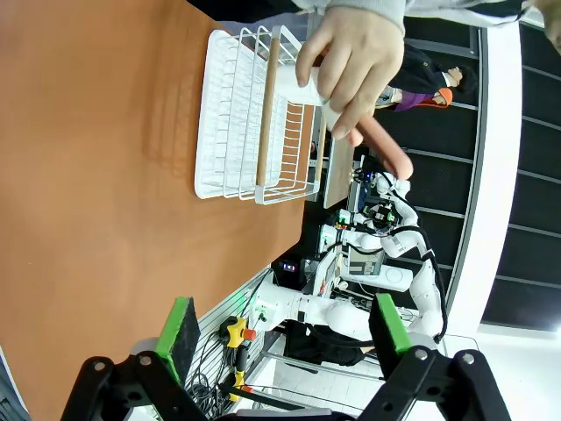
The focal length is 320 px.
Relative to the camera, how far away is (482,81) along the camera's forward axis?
3.879 metres

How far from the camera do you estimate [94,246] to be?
0.353m

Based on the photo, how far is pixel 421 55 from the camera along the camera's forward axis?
72.37 inches

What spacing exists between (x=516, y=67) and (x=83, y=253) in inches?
217.30

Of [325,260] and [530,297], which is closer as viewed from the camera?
[325,260]

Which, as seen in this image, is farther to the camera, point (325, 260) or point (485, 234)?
point (485, 234)

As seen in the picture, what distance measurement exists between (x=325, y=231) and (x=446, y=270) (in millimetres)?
3371

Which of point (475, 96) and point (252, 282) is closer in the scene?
point (252, 282)

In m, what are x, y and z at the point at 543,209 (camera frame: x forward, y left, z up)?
(3.717, -4.088, 0.094)

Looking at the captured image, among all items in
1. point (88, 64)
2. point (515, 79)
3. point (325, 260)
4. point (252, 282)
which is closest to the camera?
point (88, 64)

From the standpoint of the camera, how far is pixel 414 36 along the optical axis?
165.81 inches

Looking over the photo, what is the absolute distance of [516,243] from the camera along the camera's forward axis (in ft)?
12.984

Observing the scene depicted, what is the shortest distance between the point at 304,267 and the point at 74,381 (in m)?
2.097

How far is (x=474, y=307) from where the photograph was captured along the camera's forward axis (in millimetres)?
4285

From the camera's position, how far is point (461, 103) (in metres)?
4.179

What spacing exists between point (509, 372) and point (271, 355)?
3775 millimetres

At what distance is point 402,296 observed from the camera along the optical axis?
4.939m

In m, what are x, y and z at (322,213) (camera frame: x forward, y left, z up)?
(2.327, -0.308, 0.012)

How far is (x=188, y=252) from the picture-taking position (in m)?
0.569

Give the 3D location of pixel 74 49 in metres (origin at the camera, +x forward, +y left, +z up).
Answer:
(0.262, 0.226, 0.181)

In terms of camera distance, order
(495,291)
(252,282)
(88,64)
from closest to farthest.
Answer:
1. (88,64)
2. (252,282)
3. (495,291)

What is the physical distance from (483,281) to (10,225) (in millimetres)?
5382

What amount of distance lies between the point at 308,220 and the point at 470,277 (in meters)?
3.558
